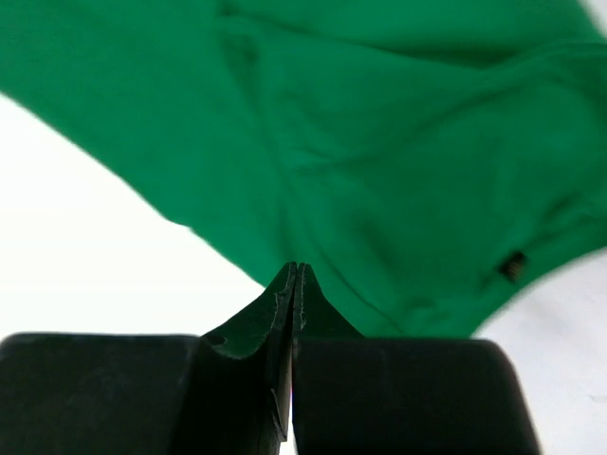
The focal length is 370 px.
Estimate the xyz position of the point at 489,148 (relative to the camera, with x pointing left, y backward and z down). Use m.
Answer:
(-0.090, -0.187, -0.039)

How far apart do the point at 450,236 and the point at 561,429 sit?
0.765 feet

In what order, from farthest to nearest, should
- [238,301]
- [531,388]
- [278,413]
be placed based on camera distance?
1. [531,388]
2. [238,301]
3. [278,413]

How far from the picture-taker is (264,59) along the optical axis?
16.7 cm

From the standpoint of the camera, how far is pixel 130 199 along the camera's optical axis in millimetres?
205

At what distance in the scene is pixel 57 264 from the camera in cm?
22.5

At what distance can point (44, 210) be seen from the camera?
0.682 feet

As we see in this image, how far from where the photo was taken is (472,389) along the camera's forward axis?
0.101ft

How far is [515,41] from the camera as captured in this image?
0.542 feet

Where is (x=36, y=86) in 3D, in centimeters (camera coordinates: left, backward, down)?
(12.8, -17.2, -6.5)

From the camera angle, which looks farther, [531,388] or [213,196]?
[531,388]

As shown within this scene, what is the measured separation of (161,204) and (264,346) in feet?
0.516

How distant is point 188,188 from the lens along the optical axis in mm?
197

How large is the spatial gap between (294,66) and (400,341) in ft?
0.524

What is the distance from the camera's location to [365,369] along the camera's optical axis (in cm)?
3.2

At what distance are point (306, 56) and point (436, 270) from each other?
0.138 m

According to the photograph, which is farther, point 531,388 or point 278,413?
point 531,388

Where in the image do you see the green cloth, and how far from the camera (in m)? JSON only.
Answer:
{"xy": [379, 142], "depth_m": 0.186}
